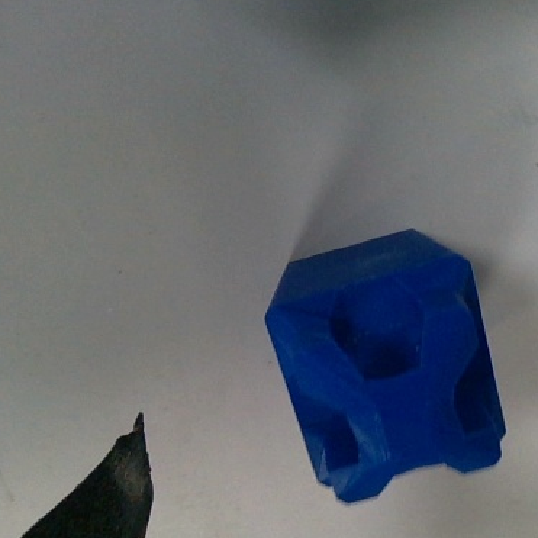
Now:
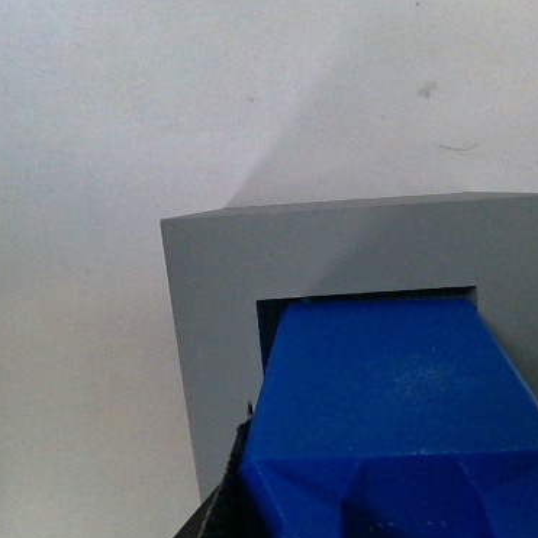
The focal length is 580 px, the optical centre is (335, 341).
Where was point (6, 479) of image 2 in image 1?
out of view
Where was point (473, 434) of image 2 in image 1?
on the gripper
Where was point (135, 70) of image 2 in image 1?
out of view
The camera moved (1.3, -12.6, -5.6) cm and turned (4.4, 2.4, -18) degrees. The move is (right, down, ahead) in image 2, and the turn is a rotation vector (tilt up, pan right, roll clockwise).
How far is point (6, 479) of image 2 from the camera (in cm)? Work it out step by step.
Match in image 1: out of view, so can't triangulate
Depth ≈ 22.5 cm
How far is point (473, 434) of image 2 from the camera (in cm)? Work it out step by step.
Match in image 1: it moves with the camera, so can't triangulate
Depth ≈ 7.5 cm
